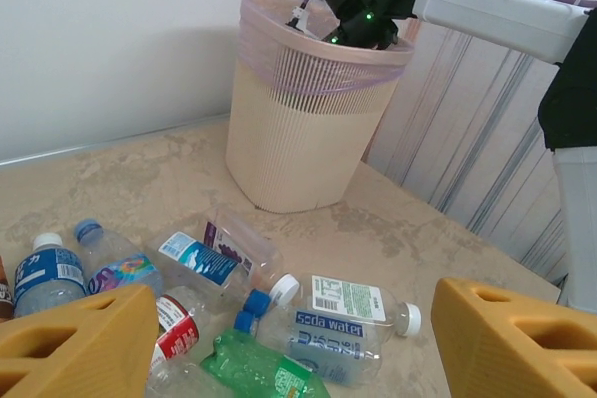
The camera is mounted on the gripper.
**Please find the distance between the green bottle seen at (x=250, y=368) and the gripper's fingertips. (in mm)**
327 mm

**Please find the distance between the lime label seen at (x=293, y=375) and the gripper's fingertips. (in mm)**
323 mm

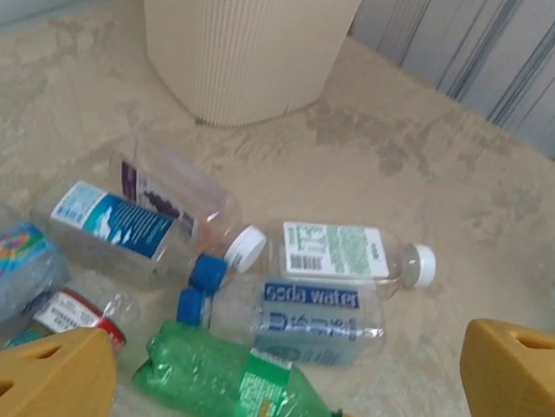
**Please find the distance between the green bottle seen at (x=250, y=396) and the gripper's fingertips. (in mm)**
251 mm

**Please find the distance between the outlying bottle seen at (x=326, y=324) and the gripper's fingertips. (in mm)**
284 mm

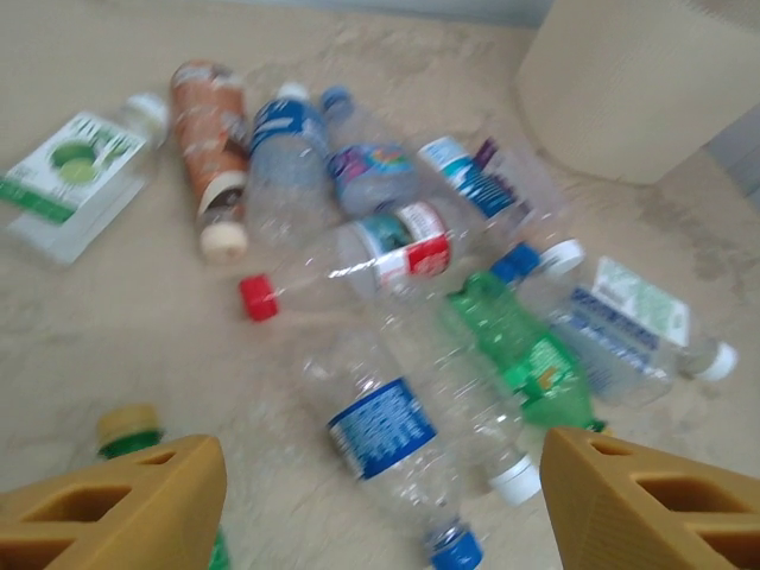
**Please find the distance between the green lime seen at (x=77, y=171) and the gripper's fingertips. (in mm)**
321 mm

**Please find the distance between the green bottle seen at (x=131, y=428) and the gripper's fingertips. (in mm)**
207 mm

